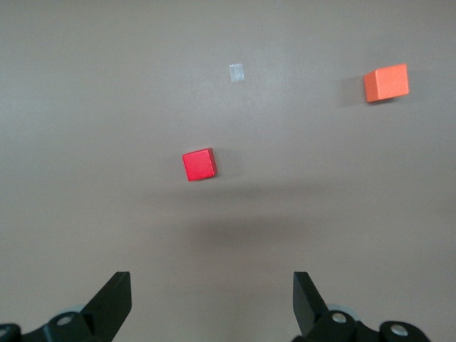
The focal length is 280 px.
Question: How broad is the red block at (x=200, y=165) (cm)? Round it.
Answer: 5cm

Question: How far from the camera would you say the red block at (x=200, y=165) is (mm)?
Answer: 485mm

